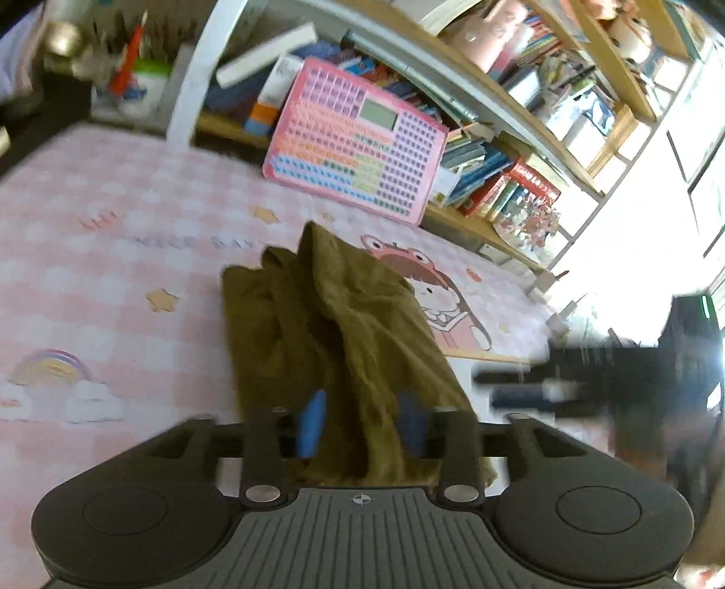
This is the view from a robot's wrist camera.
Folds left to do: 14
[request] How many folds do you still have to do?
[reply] 14 folds
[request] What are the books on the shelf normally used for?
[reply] They are normally used for reading.
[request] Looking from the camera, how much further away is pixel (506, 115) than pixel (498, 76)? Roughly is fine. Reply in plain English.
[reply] About 14 cm further away.
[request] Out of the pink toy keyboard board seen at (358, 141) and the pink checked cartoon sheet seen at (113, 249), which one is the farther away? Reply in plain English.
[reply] The pink toy keyboard board.
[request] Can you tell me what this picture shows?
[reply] A folded brownish-green cloth lies on a pink checked cartoon sheet in front of my gripper, with a pink board with rows of little keys, shelves of books and another dark gripper beyond it.
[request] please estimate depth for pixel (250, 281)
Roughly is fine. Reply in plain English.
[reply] Depth: 26 cm.
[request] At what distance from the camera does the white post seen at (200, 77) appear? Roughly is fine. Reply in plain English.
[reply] Roughly 36 cm.
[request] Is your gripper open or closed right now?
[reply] My gripper is open, with a gap between its fingers.
